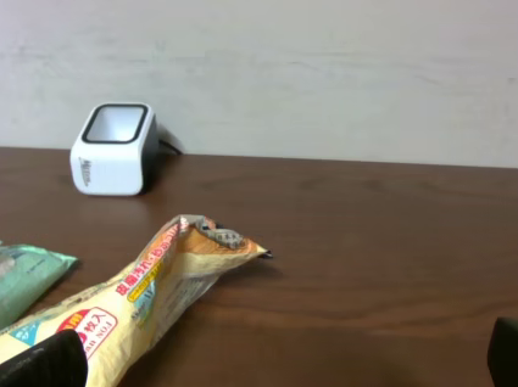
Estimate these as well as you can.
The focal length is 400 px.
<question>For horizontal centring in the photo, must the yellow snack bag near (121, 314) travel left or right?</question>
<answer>right</answer>
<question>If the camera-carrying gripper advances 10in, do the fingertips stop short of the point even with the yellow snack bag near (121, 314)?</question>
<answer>No.</answer>
